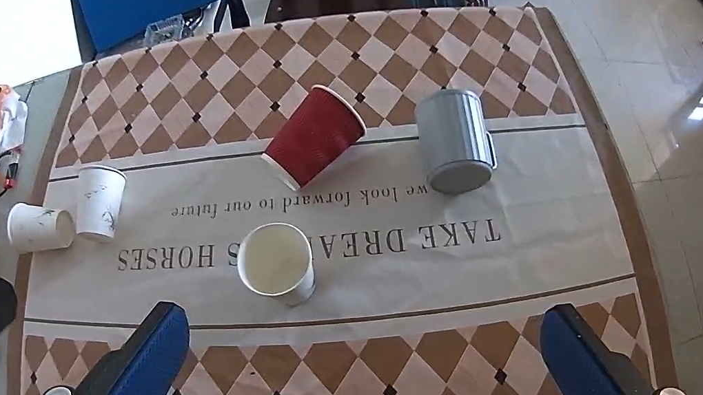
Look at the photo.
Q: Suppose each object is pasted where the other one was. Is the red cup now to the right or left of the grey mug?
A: Right
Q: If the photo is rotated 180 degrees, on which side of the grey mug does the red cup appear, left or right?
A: Right
